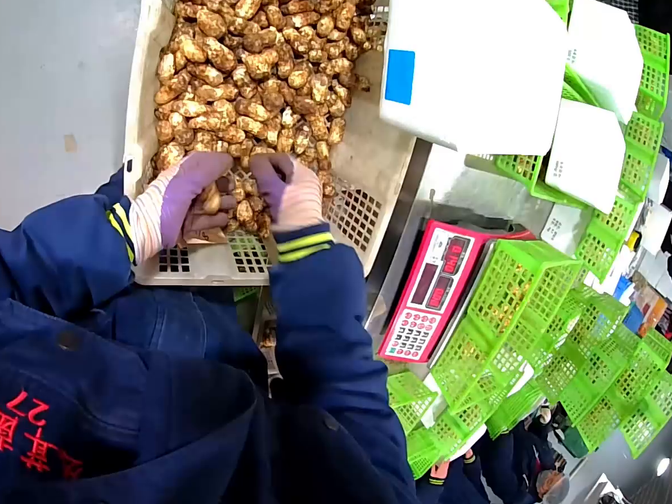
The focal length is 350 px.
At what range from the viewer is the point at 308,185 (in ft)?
1.324

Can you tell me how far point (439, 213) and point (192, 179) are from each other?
433 mm

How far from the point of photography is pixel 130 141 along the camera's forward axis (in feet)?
0.980

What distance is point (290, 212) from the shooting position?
390 millimetres

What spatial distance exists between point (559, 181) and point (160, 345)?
0.686 metres

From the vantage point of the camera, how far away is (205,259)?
445 millimetres

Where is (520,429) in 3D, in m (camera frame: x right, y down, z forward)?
(1.049, 0.920, 1.510)

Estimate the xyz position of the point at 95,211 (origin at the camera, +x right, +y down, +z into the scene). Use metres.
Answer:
(-0.206, -0.039, 0.247)

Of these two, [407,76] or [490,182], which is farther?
[490,182]

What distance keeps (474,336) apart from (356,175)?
1.122 ft

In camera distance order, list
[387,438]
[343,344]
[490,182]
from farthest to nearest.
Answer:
[490,182] > [343,344] > [387,438]

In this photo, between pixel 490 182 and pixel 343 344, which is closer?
pixel 343 344

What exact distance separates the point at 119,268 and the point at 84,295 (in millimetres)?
46

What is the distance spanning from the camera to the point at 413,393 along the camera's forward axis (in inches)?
30.49

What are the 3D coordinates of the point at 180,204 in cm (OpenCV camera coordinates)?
(-15.6, -5.0, 32.4)

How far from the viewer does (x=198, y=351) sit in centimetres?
33.8

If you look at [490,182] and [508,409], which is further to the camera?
[508,409]

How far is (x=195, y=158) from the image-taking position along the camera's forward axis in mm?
365

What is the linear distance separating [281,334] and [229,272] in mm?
118

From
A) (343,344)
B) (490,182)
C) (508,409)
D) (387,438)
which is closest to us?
(387,438)

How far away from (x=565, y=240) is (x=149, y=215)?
89.7 cm

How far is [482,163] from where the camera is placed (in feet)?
1.929

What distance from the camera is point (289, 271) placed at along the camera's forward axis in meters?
0.381
